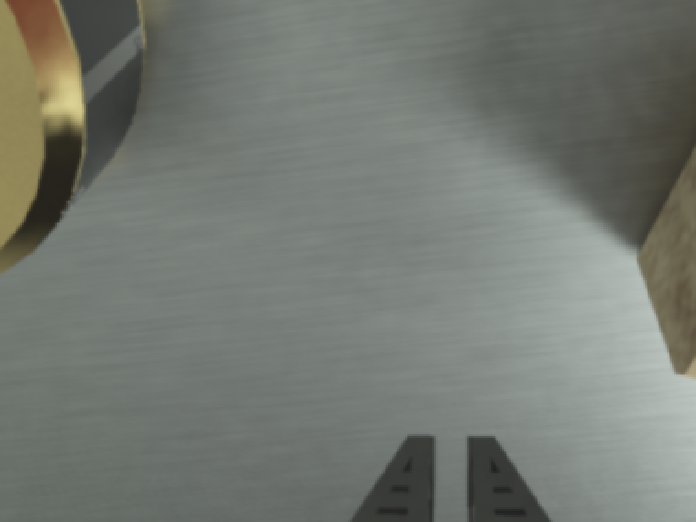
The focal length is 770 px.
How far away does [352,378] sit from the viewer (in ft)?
0.599

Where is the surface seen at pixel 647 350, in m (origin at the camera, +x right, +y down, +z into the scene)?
(0.068, 0.020, 0.168)

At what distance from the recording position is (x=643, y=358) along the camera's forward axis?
16.9 centimetres

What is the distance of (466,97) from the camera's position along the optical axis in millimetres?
141

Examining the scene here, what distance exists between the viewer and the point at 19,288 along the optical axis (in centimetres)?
17.9

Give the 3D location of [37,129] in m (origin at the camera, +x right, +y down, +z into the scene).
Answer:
(-0.044, -0.019, 0.115)

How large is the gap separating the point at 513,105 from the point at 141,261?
3.34 inches

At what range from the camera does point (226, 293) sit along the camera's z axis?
17.3 centimetres

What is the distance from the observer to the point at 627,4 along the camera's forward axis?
128mm

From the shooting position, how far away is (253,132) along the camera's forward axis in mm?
150

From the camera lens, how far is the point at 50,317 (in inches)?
7.19

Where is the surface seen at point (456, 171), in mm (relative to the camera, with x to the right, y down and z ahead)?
(21, -17, 149)

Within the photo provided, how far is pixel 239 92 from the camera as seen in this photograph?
0.480ft
